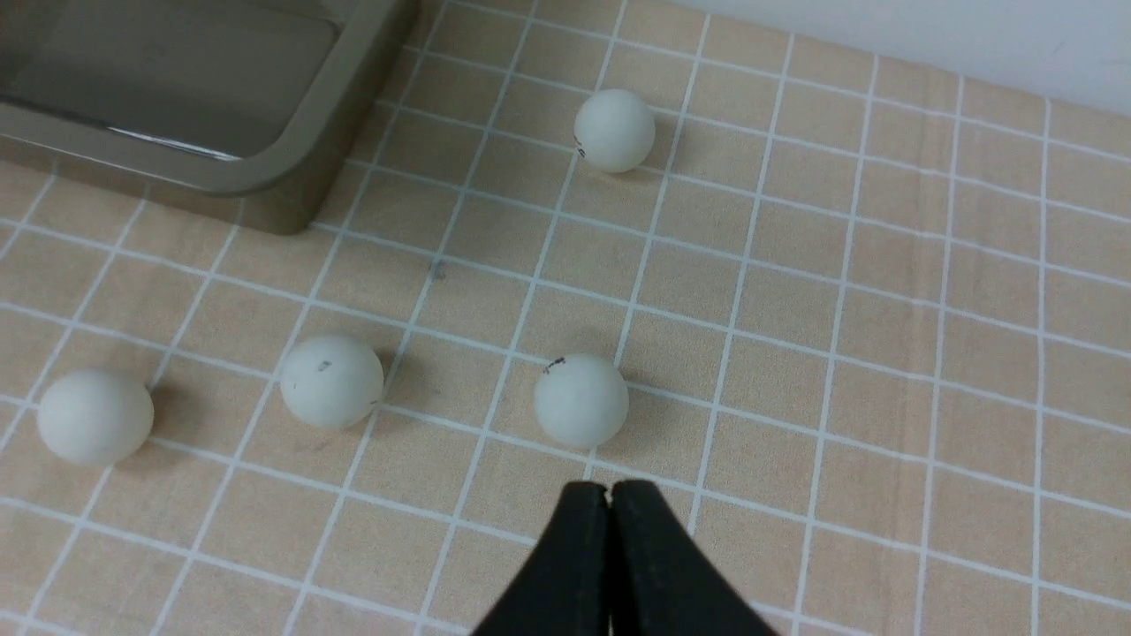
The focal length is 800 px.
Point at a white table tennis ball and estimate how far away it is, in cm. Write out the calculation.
Location: (614, 124)
Opposite edges: (614, 89), (614, 172)
Apparent size = 172 − 89 = 83 px
Actual size ≈ 3.9 cm
Depth = focal length × actual size ÷ apparent size = 800 × 3.9 ÷ 83 = 37.6 cm
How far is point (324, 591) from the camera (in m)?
0.32
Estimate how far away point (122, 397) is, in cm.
31.4
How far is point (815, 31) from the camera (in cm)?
45.8
